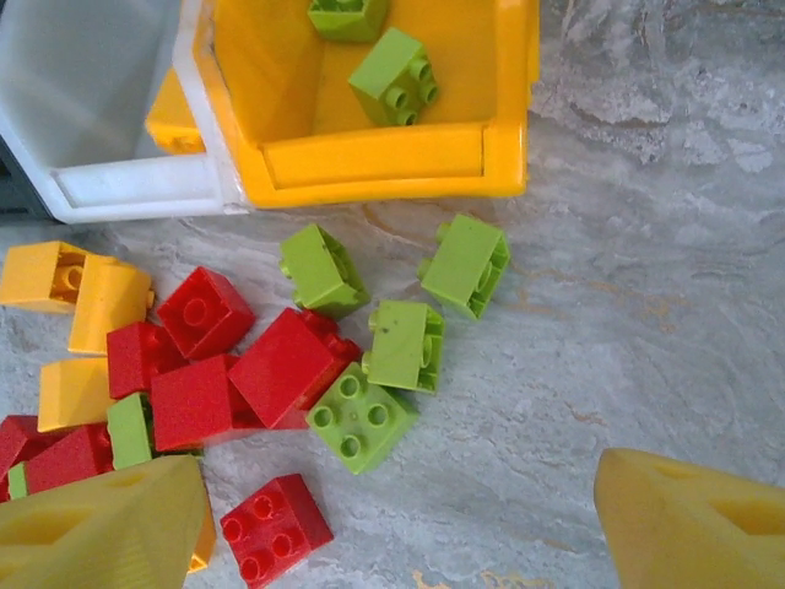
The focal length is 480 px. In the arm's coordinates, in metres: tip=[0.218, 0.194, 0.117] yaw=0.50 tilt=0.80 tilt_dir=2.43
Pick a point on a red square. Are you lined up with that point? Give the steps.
Red square: pixel (274, 528)
Where the gripper would land if lowered straight down: (488, 458)
Error right in the picture: about -0.081 m
Error up in the picture: about -0.025 m
Picture right, in the arm's axes = (cos(yaw), sin(yaw)) = (cos(0.50), sin(0.50)) = (0.878, 0.479)
Picture up, in the arm's axes = (-sin(yaw), cos(yaw)) = (-0.479, 0.878)
Move = error right * picture right + error up * picture up = -0.081 * (0.878, 0.479) + (-0.025) * (-0.479, 0.878) = (-0.059, -0.061) m
New position = tip + move = (0.218, 0.194) + (-0.059, -0.061) = (0.159, 0.133) m
Distance to move = sqrt((-0.059)^2 + (-0.061)^2) = 0.085 m
Lined up (within 0.02 m)? 0.085 >= 0.02, so no
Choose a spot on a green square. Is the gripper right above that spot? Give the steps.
Green square: pixel (357, 417)
Where the gripper would land if lowered straight down: (488, 458)
Error right in the picture: about -0.046 m
Error up in the picture: about 0.016 m
Picture right, in the arm's axes = (cos(yaw), sin(yaw)) = (cos(0.50), sin(0.50)) = (0.878, 0.479)
Picture up, in the arm's axes = (-sin(yaw), cos(yaw)) = (-0.479, 0.878)
Move = error right * picture right + error up * picture up = -0.046 * (0.878, 0.479) + 0.016 * (-0.479, 0.878) = (-0.048, -0.008) m
New position = tip + move = (0.218, 0.194) + (-0.048, -0.008) = (0.170, 0.186) m
Distance to move = sqrt((-0.048)^2 + (-0.008)^2) = 0.049 m
Lined up (within 0.02 m)? 0.049 >= 0.02, so no
